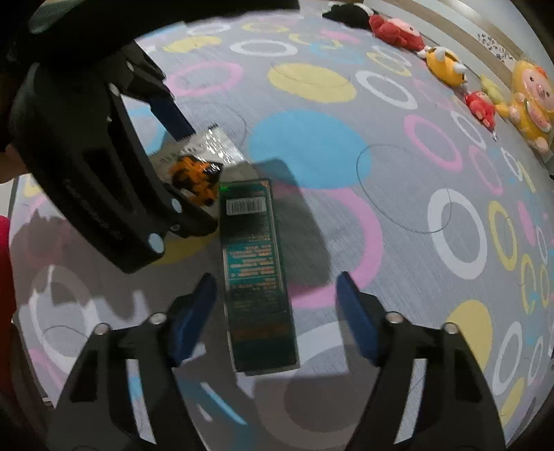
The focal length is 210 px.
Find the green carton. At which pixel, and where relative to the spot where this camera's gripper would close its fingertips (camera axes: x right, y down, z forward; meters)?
[254,263], offset (-0.014, -0.014, -0.011)

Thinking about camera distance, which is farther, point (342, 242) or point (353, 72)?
point (353, 72)

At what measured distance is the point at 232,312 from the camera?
10.7 cm

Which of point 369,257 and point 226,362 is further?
point 369,257

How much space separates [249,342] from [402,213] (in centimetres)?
15.3

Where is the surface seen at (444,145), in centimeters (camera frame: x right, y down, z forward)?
(23.0, -10.6, 21.3)

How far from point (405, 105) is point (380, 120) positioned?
0.089 metres

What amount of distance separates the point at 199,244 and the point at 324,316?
9.5cm

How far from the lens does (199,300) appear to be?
8.8 centimetres

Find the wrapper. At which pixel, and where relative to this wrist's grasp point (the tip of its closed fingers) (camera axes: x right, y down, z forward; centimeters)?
[197,162], offset (-6.5, -8.3, 2.5)

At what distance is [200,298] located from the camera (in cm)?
8.9

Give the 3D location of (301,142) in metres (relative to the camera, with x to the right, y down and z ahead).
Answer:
(0.020, -0.071, 0.178)

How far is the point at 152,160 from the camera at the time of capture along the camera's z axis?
0.138m

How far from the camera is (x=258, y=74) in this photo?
22.4 cm

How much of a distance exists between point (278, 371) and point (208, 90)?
0.903 ft

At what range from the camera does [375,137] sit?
0.193m

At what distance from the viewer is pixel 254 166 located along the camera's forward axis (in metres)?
0.164

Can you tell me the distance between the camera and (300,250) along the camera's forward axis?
5.56 inches

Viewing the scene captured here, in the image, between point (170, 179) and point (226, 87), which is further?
point (226, 87)
